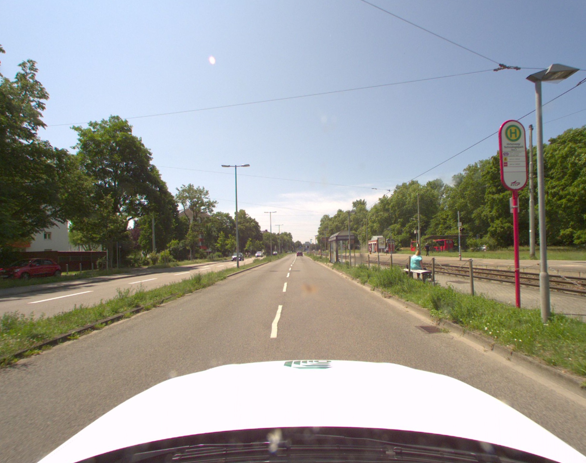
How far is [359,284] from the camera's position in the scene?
41.2 ft

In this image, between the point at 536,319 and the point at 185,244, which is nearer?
the point at 536,319

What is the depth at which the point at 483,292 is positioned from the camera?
7449 mm

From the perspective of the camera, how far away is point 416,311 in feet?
22.5

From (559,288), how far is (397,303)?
18.8 feet

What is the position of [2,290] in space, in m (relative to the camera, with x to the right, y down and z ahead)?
(-13.93, 2.86, 14.38)

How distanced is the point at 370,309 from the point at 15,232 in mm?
20028

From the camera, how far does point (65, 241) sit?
47933mm

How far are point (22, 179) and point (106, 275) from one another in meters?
9.62

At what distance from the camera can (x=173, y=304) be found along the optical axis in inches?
336

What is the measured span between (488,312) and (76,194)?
98.9 feet

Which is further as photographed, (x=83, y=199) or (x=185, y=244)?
(x=185, y=244)

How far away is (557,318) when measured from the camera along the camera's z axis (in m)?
4.30

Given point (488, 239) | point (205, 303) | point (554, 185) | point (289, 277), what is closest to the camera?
point (205, 303)

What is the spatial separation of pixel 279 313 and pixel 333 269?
1586cm

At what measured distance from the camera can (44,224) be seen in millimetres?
23649

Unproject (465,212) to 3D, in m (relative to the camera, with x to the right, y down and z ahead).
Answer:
(44.13, -4.64, 73.14)

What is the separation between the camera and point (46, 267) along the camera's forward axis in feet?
71.2

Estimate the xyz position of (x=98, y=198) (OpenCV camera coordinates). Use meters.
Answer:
(-18.21, -2.97, 28.36)

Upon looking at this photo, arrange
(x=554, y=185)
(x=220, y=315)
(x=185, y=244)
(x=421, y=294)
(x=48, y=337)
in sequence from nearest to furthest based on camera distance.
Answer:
(x=48, y=337)
(x=220, y=315)
(x=421, y=294)
(x=554, y=185)
(x=185, y=244)

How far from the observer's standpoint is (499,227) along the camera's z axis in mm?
39936

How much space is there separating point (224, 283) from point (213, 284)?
2.28 feet

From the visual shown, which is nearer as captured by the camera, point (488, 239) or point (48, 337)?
point (48, 337)
